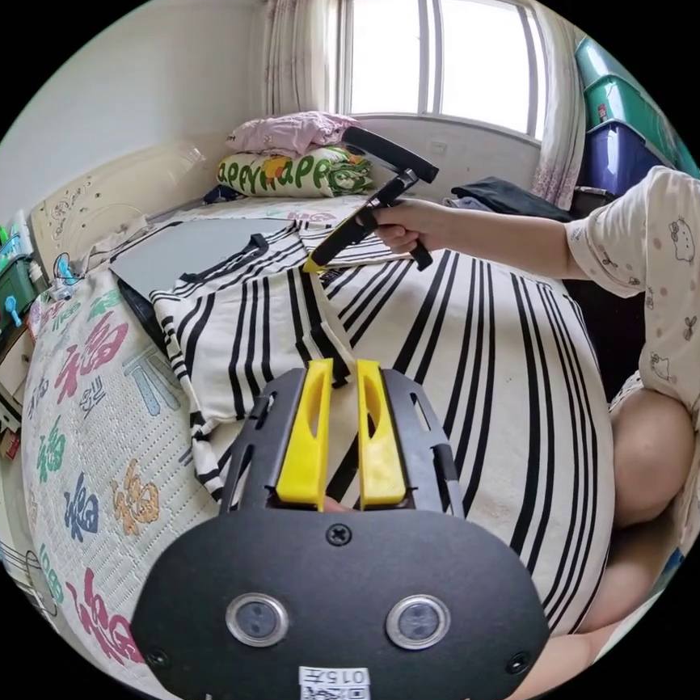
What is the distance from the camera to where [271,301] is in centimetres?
37.4

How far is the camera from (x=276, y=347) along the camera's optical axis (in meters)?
0.30

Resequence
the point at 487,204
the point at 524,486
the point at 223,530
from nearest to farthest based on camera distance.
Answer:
the point at 223,530 < the point at 524,486 < the point at 487,204

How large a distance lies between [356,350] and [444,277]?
0.970 feet

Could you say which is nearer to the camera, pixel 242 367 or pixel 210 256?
pixel 242 367

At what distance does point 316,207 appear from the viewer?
3.505ft

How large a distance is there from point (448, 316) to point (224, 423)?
1.189 ft

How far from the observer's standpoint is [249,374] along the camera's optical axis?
0.27m

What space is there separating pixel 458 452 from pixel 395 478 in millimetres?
179

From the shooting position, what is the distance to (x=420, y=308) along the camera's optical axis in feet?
1.20

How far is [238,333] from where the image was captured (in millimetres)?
320

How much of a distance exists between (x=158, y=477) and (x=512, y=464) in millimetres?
393

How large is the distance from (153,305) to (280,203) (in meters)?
1.26

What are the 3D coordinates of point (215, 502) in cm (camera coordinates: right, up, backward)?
(-13.5, -15.3, -17.2)

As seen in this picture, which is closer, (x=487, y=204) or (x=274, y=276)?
(x=274, y=276)

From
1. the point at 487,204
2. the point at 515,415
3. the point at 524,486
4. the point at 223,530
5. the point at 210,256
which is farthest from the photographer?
the point at 487,204

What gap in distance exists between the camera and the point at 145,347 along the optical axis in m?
0.32

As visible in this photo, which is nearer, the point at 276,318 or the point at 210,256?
the point at 276,318

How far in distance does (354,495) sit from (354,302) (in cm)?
28.2

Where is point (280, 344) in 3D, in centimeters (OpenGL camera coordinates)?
(-9.5, 0.8, -30.3)

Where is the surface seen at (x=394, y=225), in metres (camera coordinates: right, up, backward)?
(0.067, 0.182, -0.303)

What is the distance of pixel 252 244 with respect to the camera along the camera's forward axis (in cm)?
57.0

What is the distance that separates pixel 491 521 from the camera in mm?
152
